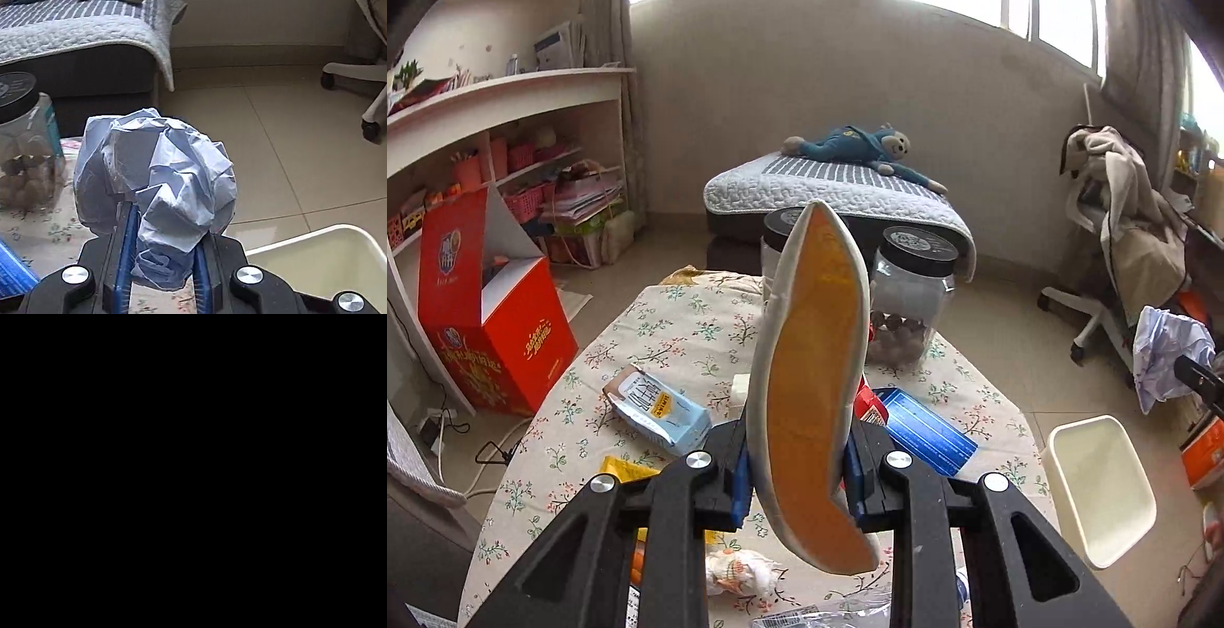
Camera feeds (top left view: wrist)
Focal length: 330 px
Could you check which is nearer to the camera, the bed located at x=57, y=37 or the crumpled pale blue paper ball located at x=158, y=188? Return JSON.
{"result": "crumpled pale blue paper ball"}
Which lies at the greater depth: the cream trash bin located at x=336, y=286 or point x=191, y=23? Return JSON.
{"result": "point x=191, y=23"}
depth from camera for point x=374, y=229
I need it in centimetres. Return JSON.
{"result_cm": 68.6}
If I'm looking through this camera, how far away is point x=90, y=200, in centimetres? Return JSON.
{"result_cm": 13.5}
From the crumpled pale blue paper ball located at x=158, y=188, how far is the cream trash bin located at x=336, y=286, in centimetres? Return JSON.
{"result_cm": 41.2}
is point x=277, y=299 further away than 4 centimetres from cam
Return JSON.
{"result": true}
